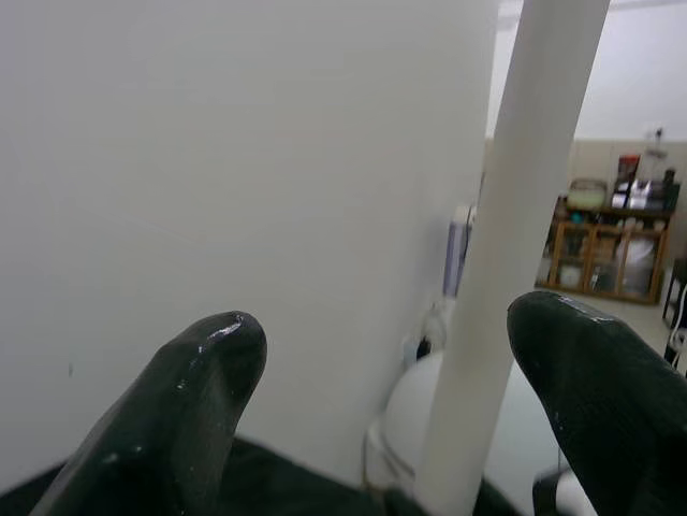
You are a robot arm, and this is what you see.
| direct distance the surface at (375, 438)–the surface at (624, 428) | 1101mm. |
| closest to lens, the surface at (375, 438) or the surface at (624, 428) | The surface at (624, 428). |
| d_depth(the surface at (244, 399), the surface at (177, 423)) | 29mm. |
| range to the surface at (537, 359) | 90mm. |
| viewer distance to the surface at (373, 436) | 1075mm. |
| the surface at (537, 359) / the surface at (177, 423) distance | 70mm. |
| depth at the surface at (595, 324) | 77mm. |
